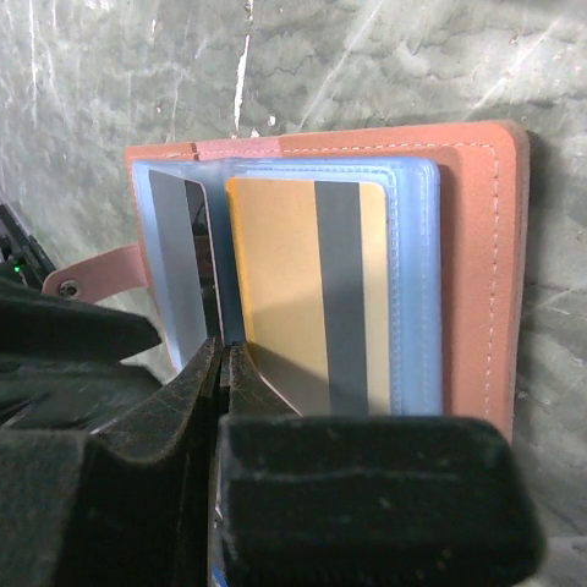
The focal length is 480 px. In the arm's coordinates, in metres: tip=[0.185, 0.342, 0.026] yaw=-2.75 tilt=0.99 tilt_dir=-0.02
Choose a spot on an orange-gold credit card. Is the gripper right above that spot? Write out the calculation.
Orange-gold credit card: at (312, 243)
Where the gripper would land: (245, 339)
Gap right in the picture ≈ 0.025 m
Gap up in the picture ≈ 0.043 m
Picture right, in the arm's axes = (cos(yaw), sin(yaw)) = (cos(-2.75), sin(-2.75)) = (-0.924, -0.382)
Picture up, in the arm's axes = (-sin(yaw), cos(yaw)) = (0.382, -0.924)
Move = gap right × picture right + gap up × picture up = 0.025 × (-0.924, -0.382) + 0.043 × (0.382, -0.924) = (-0.007, -0.049) m
New position = tip + move = (0.185, 0.342) + (-0.007, -0.049) = (0.178, 0.293) m
Length of the move = √((-0.007)² + (-0.049)²) = 0.049 m
Lined up (within 0.02 m)? 0.049 ≥ 0.02, so no
